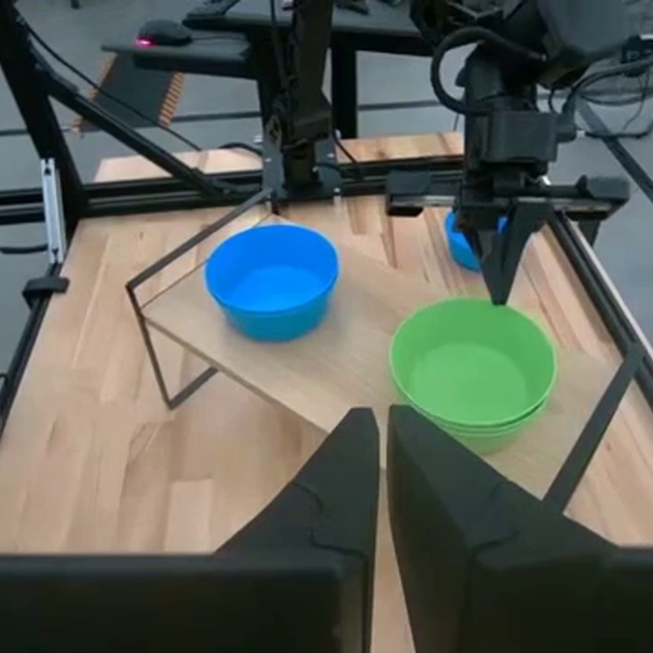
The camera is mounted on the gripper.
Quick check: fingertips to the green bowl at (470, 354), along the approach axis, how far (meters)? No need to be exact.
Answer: 0.35 m
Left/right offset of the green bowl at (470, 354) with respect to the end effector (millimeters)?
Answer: Right by 106 mm
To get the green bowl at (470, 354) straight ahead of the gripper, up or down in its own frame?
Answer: Down
